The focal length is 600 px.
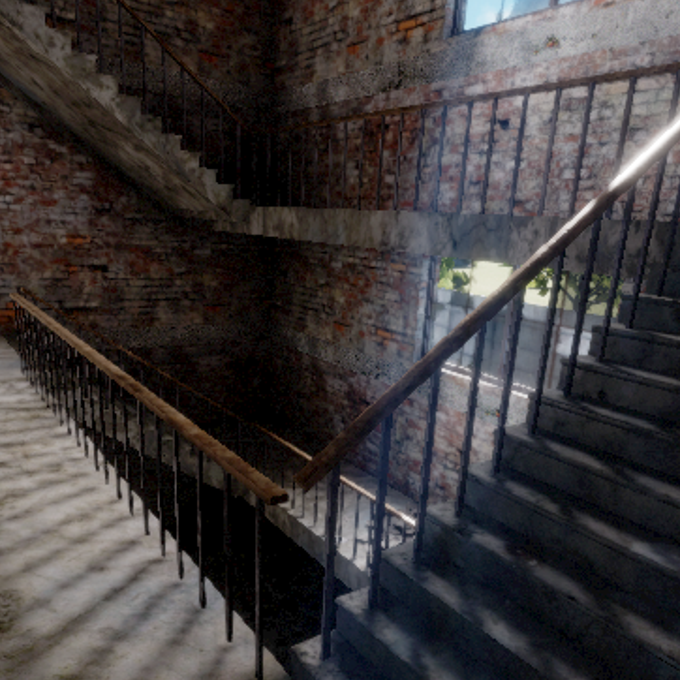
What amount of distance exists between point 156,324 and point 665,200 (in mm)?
7098

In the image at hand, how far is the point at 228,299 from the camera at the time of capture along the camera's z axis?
10040mm

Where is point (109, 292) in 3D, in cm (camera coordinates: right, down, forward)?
(-326, -60, 900)

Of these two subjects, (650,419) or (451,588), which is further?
(650,419)

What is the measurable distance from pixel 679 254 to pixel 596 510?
1.63m

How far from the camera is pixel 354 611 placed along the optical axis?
213cm

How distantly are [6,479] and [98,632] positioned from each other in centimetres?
183

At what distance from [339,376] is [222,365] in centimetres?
230

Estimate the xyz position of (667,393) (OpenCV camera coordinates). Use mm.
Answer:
(1318, 223, 2335)

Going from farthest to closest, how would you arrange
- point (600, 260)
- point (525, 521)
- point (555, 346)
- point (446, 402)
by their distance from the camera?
1. point (555, 346)
2. point (446, 402)
3. point (600, 260)
4. point (525, 521)

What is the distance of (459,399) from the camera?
6890 mm

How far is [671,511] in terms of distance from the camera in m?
1.93

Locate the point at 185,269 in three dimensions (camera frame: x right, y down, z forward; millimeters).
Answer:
(-2326, -985, 9567)

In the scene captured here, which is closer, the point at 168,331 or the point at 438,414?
the point at 438,414

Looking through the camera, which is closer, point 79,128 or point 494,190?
point 494,190

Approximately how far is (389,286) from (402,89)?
2.24 m

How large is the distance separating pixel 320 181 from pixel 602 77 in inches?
222

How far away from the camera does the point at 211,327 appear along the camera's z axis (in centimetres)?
995

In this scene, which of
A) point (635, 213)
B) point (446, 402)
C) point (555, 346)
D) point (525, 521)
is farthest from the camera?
point (555, 346)

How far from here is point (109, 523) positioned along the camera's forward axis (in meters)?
3.31

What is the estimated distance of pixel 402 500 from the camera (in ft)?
25.0

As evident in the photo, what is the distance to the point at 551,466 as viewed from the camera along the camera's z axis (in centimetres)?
233

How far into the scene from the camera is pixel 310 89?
9.11 meters
